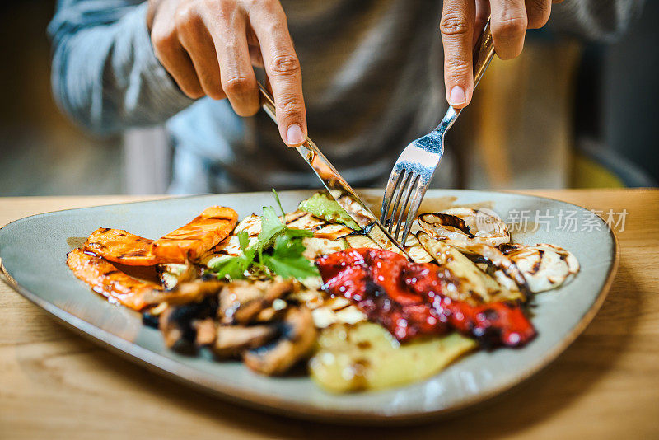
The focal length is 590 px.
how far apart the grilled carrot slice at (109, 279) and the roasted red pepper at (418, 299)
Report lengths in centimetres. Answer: 14.5
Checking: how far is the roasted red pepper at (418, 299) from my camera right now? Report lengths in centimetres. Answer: 26.0
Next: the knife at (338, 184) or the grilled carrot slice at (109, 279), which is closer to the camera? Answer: grilled carrot slice
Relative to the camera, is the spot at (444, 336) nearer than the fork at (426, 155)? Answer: Yes.
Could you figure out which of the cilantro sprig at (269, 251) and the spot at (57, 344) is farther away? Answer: cilantro sprig at (269, 251)
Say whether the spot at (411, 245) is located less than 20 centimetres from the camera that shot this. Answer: No.
